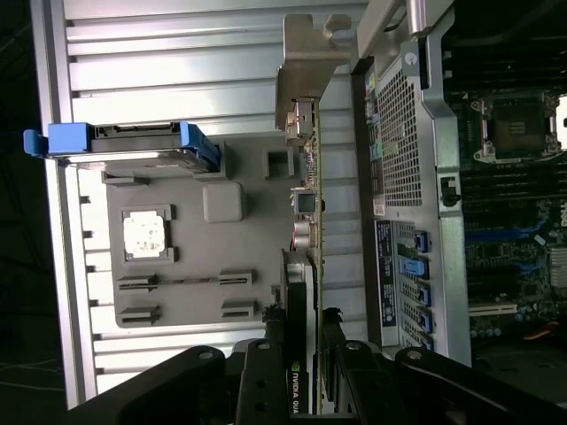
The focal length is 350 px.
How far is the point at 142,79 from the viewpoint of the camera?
1.297 feet

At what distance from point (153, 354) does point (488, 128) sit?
45.8cm

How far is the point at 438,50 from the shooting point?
0.245m

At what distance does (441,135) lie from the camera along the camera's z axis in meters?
0.232

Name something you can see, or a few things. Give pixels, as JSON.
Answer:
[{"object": "gpu", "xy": [313, 222]}]

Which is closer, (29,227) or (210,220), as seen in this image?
(210,220)

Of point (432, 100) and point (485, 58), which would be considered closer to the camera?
point (432, 100)

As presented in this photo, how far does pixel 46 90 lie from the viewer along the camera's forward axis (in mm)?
392

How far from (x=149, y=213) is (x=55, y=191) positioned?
11.9 cm

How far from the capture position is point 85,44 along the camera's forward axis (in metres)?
0.394

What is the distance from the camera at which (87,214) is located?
15.66 inches

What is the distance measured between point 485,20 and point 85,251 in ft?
1.585

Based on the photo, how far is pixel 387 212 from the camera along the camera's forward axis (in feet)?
1.117

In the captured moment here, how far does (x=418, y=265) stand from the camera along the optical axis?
0.865ft

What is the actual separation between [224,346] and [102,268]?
0.168 metres

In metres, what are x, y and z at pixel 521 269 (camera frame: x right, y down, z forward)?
(0.267, 0.059, 0.386)

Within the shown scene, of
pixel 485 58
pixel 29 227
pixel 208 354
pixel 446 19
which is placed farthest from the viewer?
pixel 29 227

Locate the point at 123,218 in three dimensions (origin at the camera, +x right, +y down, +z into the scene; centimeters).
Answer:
(-17.4, 0.2, 37.9)
